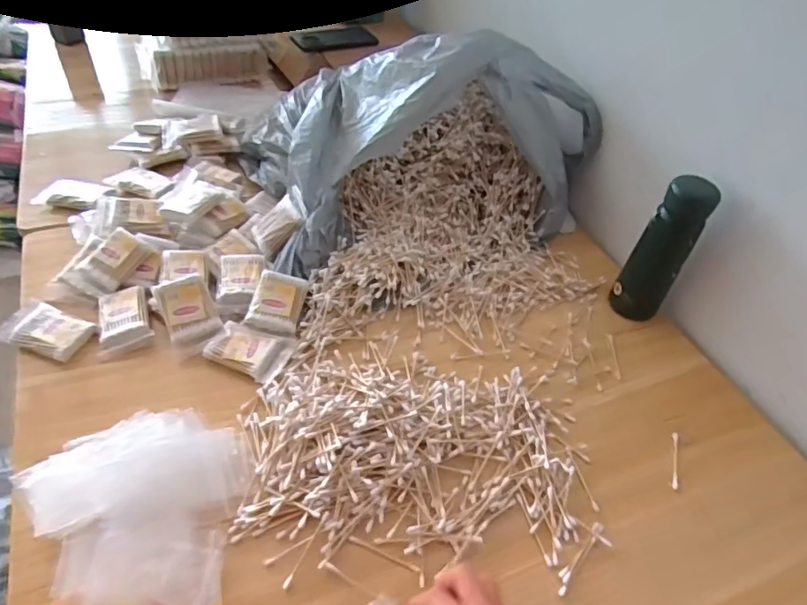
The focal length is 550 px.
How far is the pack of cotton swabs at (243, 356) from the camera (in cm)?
59.0
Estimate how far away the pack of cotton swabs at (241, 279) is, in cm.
64.5
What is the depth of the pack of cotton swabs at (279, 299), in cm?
62.0
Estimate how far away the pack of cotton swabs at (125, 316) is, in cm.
60.5
